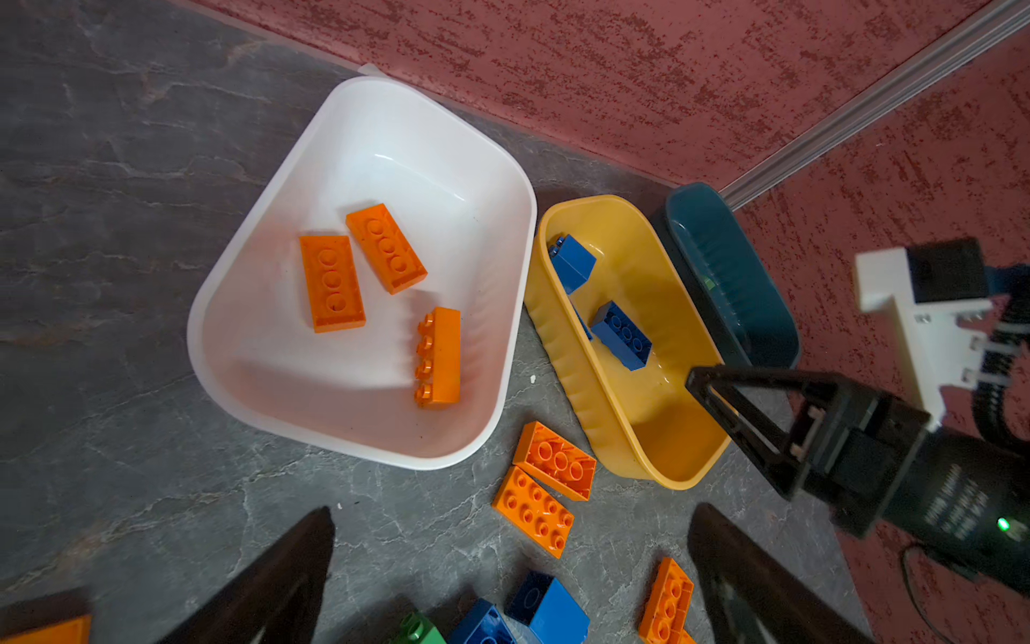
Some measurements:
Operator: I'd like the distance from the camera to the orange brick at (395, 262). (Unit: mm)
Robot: 278mm
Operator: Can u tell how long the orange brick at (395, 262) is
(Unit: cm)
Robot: 6.7cm
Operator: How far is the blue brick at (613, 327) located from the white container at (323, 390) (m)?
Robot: 0.259m
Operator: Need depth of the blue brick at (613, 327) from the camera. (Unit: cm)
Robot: 36.2cm
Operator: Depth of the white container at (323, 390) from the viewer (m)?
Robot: 0.235m
